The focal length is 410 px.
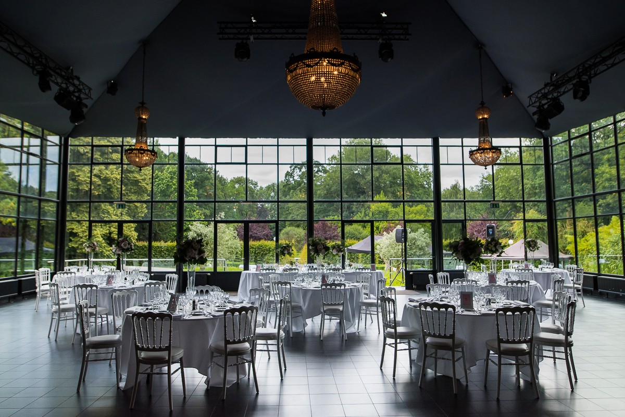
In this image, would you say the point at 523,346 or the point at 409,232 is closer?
the point at 523,346

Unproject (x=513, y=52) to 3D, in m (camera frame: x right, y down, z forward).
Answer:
(5.28, -4.11, 10.70)

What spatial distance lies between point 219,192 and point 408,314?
356 inches

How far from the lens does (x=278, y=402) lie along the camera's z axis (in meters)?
4.46

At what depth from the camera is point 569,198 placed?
1312 cm

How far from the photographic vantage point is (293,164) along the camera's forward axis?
44.9 ft

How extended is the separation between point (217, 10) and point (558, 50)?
27.5 feet

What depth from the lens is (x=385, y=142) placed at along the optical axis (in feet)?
45.5

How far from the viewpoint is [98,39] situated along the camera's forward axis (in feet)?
31.7

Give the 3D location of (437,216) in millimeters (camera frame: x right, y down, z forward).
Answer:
(4171, 260, 13531)

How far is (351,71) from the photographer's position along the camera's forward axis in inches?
167

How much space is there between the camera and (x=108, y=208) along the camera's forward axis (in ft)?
44.3

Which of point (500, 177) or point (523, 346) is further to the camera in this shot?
point (500, 177)

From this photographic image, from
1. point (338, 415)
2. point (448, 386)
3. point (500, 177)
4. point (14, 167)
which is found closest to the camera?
point (338, 415)

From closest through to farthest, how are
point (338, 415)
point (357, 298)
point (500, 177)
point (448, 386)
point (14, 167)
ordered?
1. point (338, 415)
2. point (448, 386)
3. point (357, 298)
4. point (14, 167)
5. point (500, 177)

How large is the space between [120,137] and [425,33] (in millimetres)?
10050

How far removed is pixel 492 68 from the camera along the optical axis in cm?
1190

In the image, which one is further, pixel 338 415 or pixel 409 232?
pixel 409 232

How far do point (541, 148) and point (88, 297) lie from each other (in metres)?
14.2

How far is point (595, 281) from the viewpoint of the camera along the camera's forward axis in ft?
39.5

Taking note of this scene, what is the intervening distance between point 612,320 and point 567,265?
301 centimetres

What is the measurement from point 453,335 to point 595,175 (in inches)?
408

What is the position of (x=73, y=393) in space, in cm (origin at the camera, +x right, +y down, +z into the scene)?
(-279, 216, 474)
